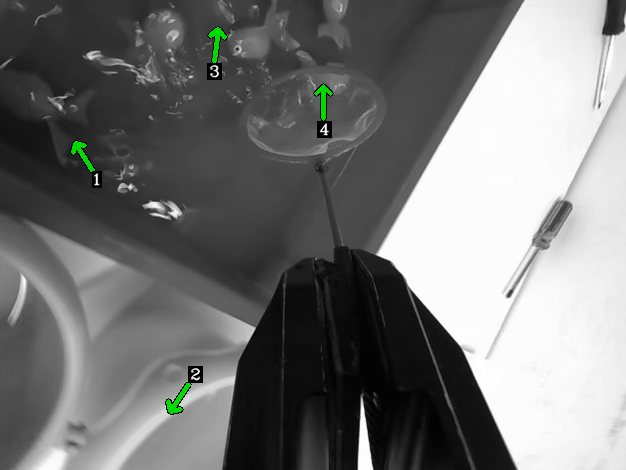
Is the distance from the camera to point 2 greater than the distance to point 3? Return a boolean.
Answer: false
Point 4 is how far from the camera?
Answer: Looks like 18.9 centimeters.
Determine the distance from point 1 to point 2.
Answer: My estimate is 11.6 centimeters.
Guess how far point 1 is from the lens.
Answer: The camera is 16.1 centimeters from point 1.
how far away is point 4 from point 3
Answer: About 5.8 centimeters apart.
